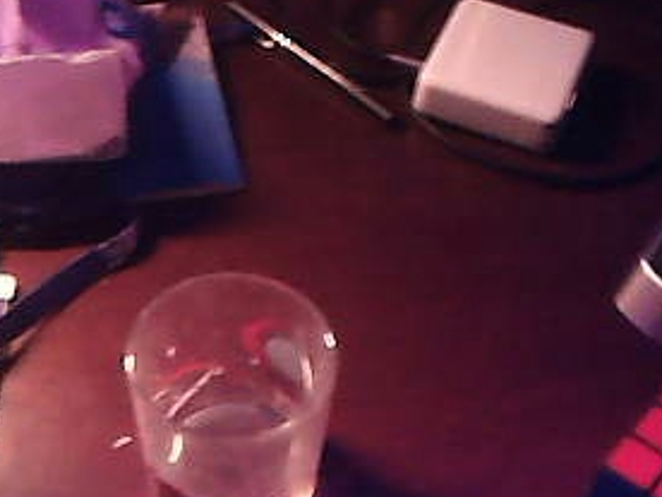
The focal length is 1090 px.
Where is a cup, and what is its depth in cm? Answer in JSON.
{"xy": [229, 406], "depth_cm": 47.9}
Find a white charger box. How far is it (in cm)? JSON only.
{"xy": [504, 68], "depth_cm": 59.2}
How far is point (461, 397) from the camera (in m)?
0.503
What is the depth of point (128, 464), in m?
0.488
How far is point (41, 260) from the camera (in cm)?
56.0
